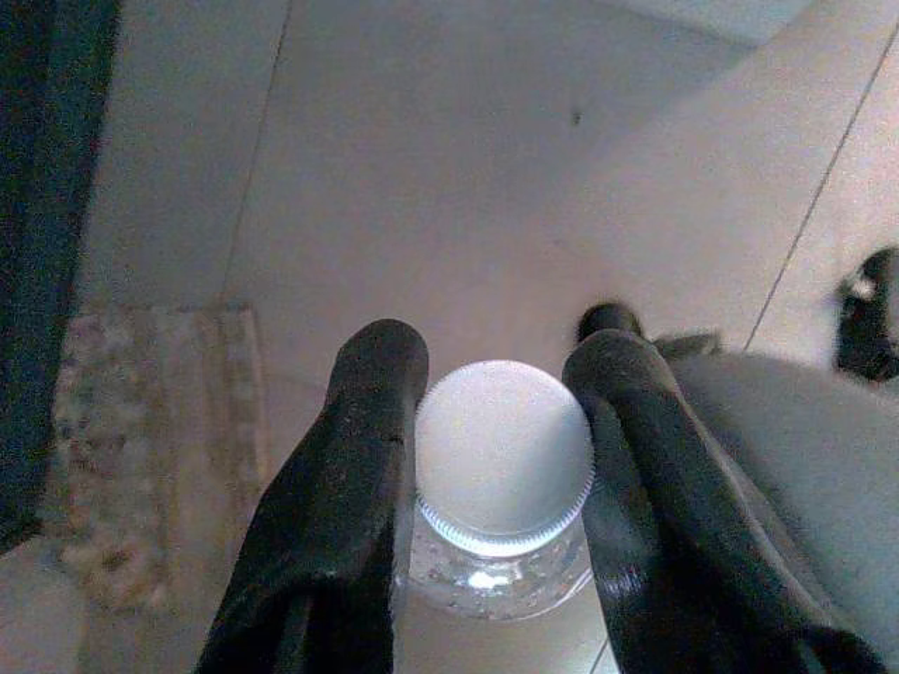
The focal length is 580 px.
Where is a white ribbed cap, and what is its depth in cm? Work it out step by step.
Location: (503, 448)
Endpoints: (504, 361), (504, 556)
Span in pixels = 556 - 361 = 195 px
Real span ~ 2.9 cm
Depth = focal length * real span / span in pixels = 580 * 2.9 / 195 = 8.6 cm
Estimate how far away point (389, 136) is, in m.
0.62
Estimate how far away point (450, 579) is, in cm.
9.5
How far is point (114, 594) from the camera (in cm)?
71.0
